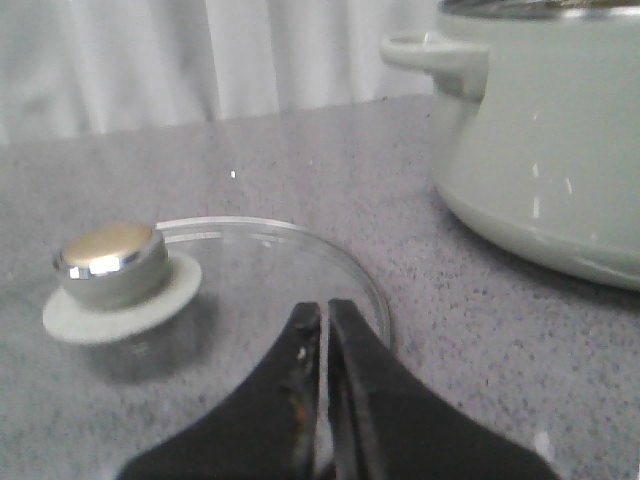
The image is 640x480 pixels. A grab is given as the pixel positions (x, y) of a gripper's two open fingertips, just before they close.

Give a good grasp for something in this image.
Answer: [[65, 354], [189, 251]]

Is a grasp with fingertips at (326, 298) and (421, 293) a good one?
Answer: Yes

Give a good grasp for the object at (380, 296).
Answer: [[345, 294], [392, 285]]

